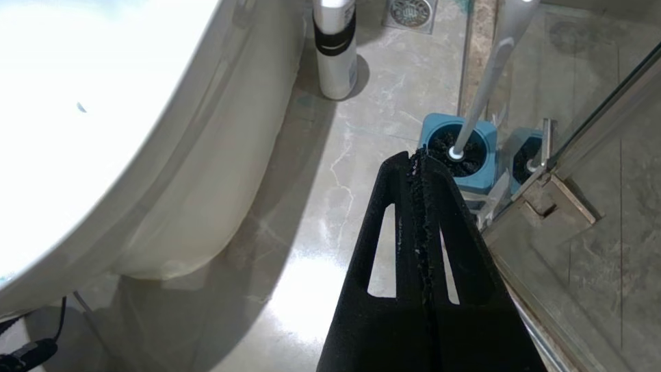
**Question:** What's nearer the camera in this picture, point (x=162, y=31) or point (x=497, y=162)?
**Answer:** Point (x=162, y=31)

**Question:** Let me know the depth of point (x=213, y=192). Answer in cm.
**Answer:** 64.1 centimeters

**Question:** Could you work out the distance between point (x=324, y=217) and point (x=301, y=75), in cm?
**Answer:** 28.7 centimeters

